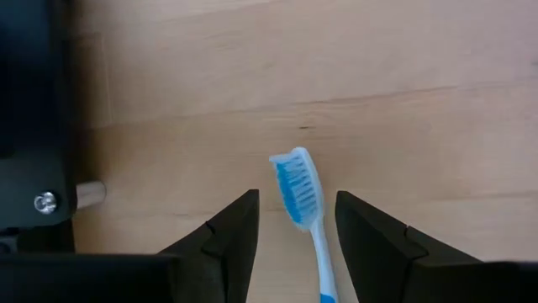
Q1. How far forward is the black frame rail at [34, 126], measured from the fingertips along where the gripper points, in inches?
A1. 0.6 in.

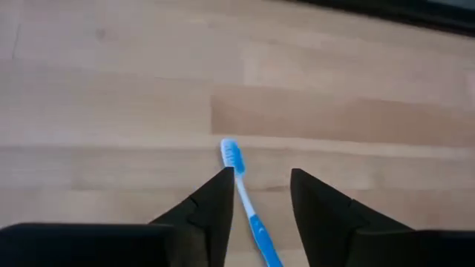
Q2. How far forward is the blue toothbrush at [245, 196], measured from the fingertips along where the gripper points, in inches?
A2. 2.8 in.

